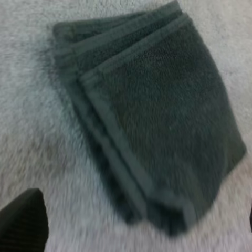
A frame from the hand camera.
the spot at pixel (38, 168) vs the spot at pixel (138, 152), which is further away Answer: The spot at pixel (138, 152)
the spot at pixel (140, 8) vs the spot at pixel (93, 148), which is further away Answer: The spot at pixel (140, 8)
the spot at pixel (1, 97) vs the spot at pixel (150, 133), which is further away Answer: The spot at pixel (150, 133)
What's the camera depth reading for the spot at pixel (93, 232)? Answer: Approx. 17.4 centimeters
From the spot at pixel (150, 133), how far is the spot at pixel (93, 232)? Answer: Approx. 6.7 centimeters
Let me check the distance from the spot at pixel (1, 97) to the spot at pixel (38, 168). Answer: Approx. 4.0 centimeters
